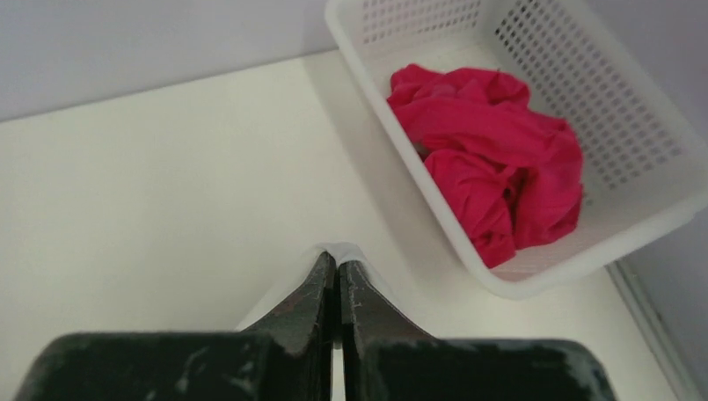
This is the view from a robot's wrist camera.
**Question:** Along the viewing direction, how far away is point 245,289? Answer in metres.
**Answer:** 0.379 m

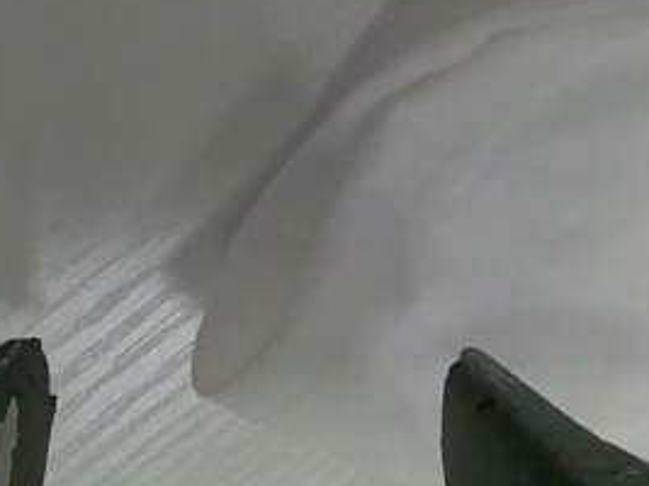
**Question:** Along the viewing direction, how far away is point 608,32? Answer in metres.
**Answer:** 0.162 m

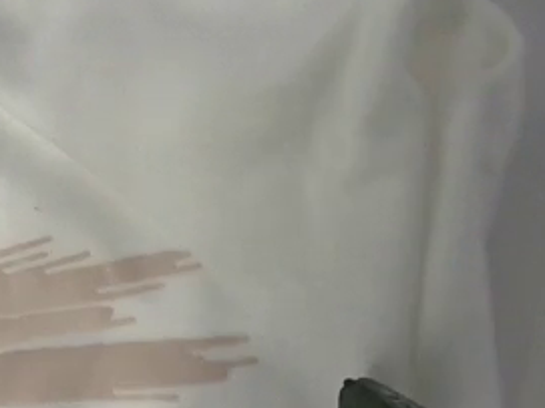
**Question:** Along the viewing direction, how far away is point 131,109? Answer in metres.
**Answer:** 0.190 m

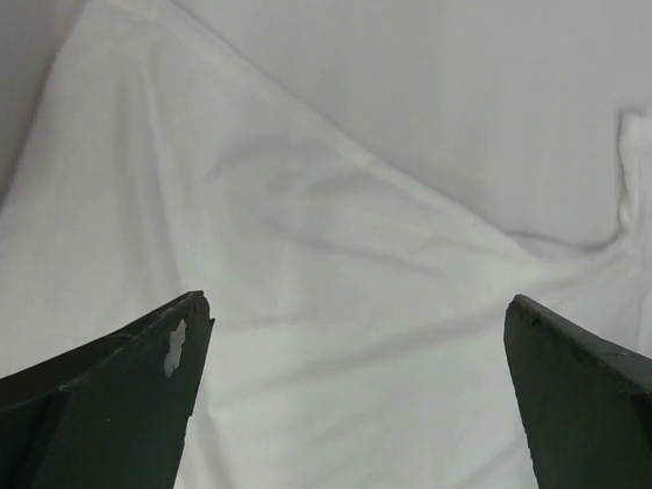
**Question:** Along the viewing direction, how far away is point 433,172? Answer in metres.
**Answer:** 0.325 m

